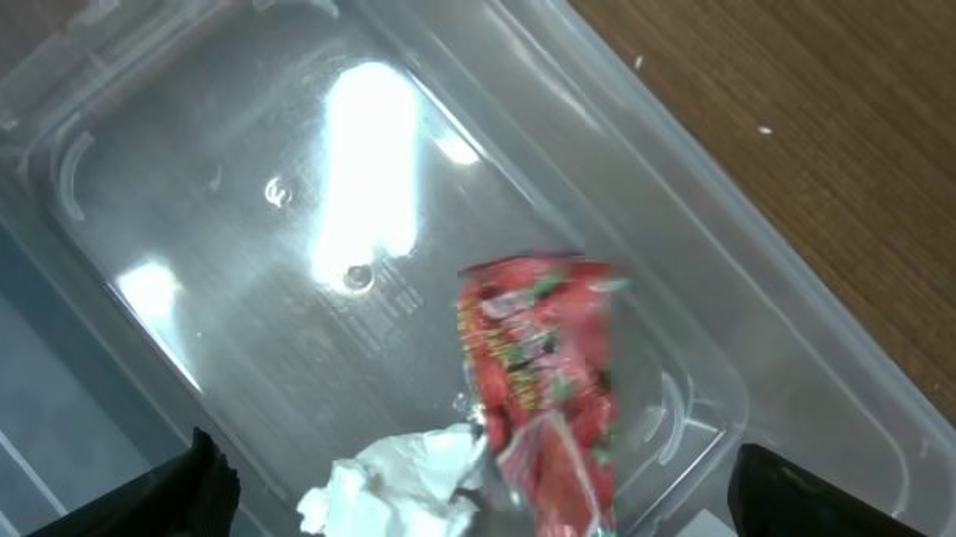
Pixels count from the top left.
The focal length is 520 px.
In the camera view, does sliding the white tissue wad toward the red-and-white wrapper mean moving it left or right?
right
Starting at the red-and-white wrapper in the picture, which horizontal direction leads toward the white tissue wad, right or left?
left
